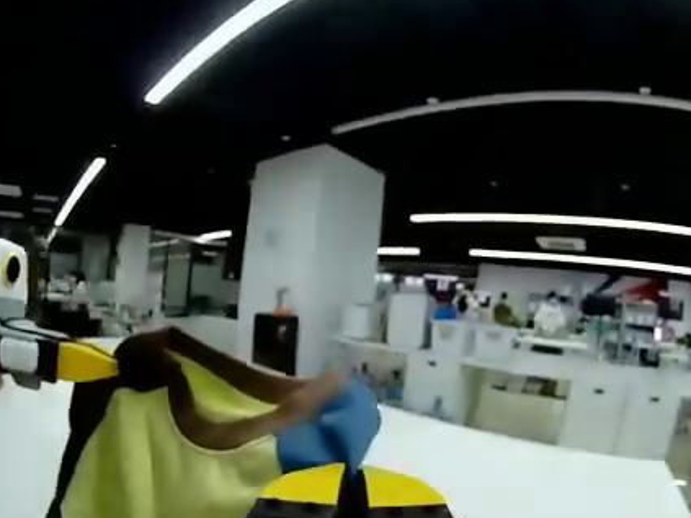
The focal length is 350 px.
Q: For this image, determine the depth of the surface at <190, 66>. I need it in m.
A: 1.946 meters
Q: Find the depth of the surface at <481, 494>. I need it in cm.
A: 50.3 centimeters
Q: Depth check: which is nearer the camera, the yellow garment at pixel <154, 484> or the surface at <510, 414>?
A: The yellow garment at pixel <154, 484>
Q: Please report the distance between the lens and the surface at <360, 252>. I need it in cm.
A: 357.1 centimeters
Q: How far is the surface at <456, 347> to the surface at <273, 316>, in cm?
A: 150.1 centimeters
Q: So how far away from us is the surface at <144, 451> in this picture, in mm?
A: 156 millimeters
